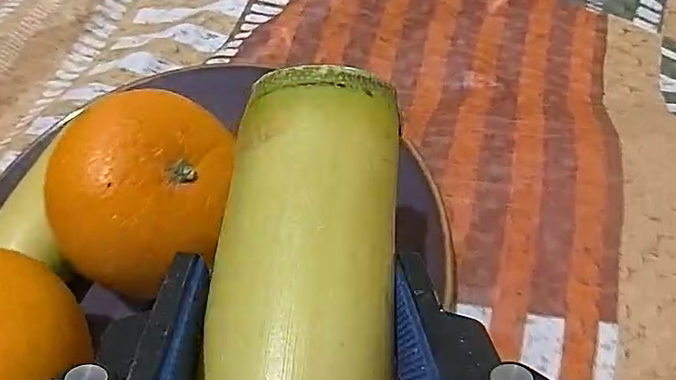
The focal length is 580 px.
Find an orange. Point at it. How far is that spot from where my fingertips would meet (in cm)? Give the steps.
Where the fingertips would meet: pixel (296, 290), depth: about 12.9 cm
Orange: pixel (140, 167), depth: about 15.8 cm
Forward = object depth - fingertip depth = 15.8 - 12.9 = 2.9 cm
Right of the fingertips: about -4.4 cm
Down from the fingertips: about -2.7 cm
Total distance = sqrt(forward^2 + right^2 + down^2) = sqrt(2.9^2 + (-4.4)^2 + (-2.7)^2) = 5.9 cm
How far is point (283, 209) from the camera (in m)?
0.105
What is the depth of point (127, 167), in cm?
15.8
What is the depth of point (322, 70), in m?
0.122
